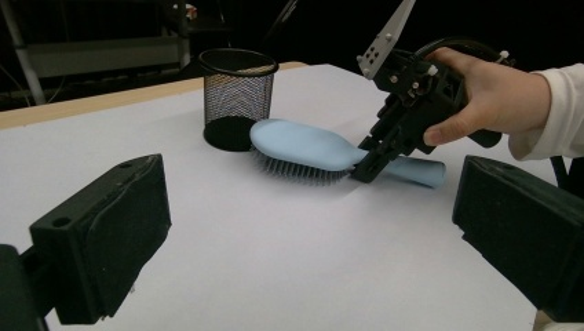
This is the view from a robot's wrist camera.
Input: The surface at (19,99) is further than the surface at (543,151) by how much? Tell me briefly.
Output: 1.293m.
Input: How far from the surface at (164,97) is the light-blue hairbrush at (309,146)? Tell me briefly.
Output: Around 0.313m, point to point.
